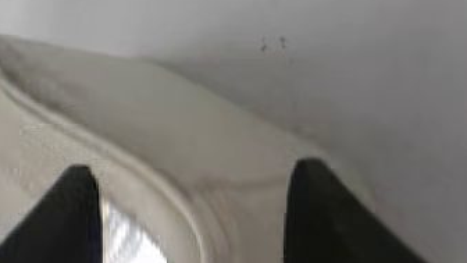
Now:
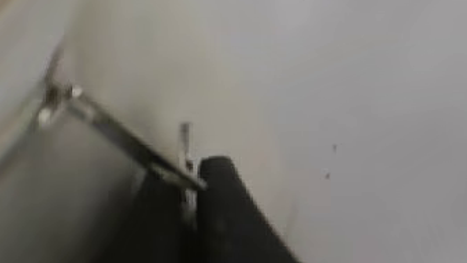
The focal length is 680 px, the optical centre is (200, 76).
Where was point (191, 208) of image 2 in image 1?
on the gripper
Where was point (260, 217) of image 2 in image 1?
on the gripper
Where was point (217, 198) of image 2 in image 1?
on the gripper
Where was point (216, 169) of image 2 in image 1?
on the gripper
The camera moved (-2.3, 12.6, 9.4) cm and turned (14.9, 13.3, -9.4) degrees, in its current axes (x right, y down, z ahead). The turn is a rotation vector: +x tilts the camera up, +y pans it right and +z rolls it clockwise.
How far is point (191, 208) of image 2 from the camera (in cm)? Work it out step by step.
Match in image 1: it moves with the camera, so can't triangulate
Depth by eye ≈ 10.8 cm
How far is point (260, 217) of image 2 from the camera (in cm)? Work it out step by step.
Match in image 1: it moves with the camera, so can't triangulate
Depth by eye ≈ 9.7 cm
